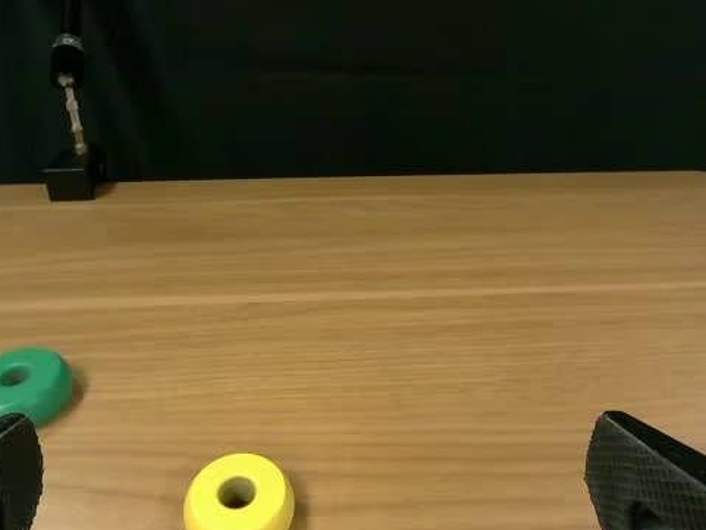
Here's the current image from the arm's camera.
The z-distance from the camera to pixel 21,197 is 0.57m.
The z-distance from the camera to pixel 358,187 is 0.61m.
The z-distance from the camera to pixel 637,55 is 0.69m.
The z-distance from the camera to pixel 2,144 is 0.67m.
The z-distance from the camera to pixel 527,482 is 0.29m.
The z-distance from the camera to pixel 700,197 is 0.60m.
